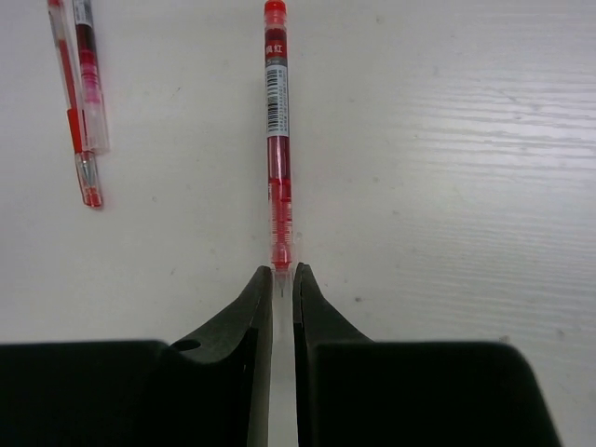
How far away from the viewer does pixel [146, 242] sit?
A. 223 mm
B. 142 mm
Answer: A. 223 mm
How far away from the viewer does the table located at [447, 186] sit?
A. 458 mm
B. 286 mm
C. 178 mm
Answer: C. 178 mm
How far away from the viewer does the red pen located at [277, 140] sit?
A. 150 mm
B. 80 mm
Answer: A. 150 mm
